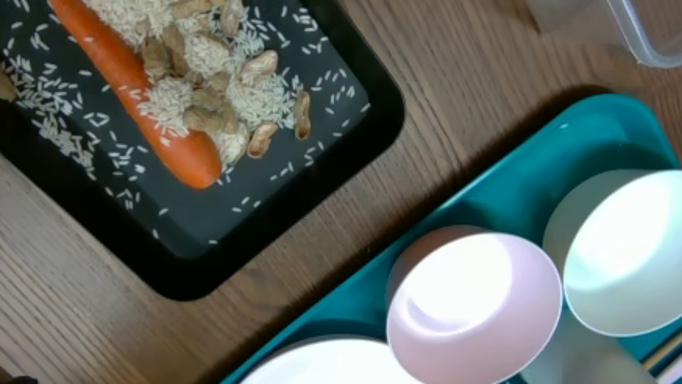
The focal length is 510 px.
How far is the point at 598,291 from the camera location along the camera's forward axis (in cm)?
39.8

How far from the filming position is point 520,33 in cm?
33.8

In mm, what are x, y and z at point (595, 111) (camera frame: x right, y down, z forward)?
(168, -53, 359)

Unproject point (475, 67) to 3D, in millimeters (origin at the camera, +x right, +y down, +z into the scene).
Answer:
(84, -78, 339)

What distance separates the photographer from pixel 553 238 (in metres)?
0.364

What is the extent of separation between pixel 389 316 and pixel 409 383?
0.106 meters

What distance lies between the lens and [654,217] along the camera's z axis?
39.1cm

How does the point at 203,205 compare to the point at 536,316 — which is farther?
the point at 536,316

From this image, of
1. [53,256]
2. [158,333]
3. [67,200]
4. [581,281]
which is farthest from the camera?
[581,281]

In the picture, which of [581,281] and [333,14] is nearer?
[333,14]

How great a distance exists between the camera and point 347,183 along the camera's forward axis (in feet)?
1.128

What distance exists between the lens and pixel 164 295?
317 mm

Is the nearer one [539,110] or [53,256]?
[53,256]

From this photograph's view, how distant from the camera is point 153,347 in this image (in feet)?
1.152

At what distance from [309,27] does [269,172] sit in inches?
3.58

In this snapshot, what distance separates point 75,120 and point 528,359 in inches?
13.19

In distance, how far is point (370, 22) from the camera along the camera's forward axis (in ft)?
1.034

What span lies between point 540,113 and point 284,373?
0.259 meters

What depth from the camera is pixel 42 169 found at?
0.941ft

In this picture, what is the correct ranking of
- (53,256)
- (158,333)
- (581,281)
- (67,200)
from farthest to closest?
(581,281), (158,333), (53,256), (67,200)

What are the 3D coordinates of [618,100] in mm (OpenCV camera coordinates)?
(177, -58, 349)

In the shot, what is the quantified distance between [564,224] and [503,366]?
108mm
